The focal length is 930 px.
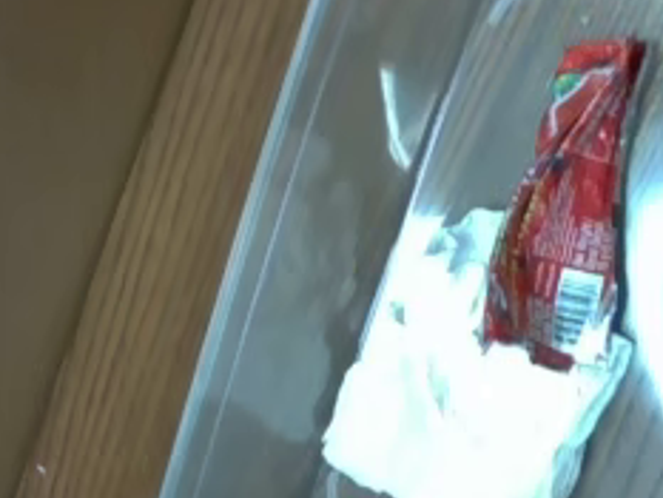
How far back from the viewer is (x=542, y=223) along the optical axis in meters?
0.343

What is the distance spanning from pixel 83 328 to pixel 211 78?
155 millimetres

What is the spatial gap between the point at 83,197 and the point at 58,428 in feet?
0.446

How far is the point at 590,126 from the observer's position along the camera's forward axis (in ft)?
1.150

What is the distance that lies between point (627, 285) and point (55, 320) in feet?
1.002

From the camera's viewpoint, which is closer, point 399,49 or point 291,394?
point 399,49

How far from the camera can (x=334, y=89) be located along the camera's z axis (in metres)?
0.345

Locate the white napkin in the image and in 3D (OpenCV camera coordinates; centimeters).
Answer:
[465, 399], at (5.6, 6.3, 37.7)

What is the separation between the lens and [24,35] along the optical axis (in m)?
0.422

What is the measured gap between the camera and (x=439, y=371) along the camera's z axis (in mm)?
381

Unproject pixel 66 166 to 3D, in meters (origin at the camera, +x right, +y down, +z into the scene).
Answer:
(-0.124, -0.038, 0.475)

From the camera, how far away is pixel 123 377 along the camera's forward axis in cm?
51.1

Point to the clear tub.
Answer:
(263,414)

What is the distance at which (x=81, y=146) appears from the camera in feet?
1.560

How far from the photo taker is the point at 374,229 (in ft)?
1.355

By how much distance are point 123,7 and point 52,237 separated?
119mm

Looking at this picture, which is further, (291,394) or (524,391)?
(291,394)

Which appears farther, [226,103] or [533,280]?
[226,103]

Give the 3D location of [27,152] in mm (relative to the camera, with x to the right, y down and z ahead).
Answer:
(-135, -43, 451)
